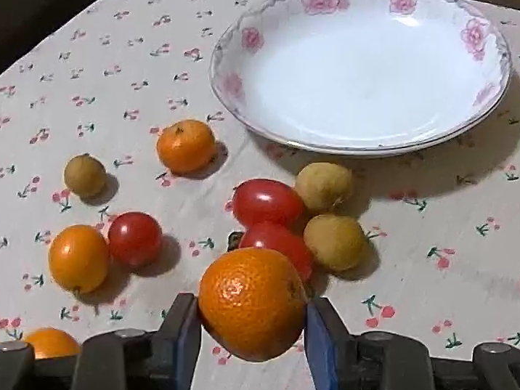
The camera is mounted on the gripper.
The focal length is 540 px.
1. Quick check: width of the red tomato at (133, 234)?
2.7 centimetres
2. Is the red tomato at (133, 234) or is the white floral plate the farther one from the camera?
The white floral plate
